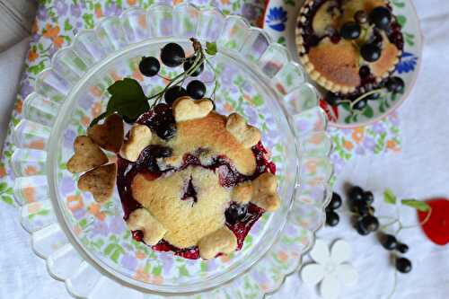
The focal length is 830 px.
From the viewpoint of this photo, the heart-shaped pastry decoration at <85, 155> is 0.441 meters away.
From where the picture was taken, the green currant leaf at <125, 100> is about 0.441 meters away.
The spot at pixel <346, 119> has a depth from the camera of 0.554 meters.
From the viewpoint of this photo, the spot at pixel <96, 77> is 0.466 meters away.
From the lens, the spot at pixel <316, 16> is about 0.540 meters away.
From where the picture was taken, the spot at pixel <35, 66> is about 0.515 meters away.
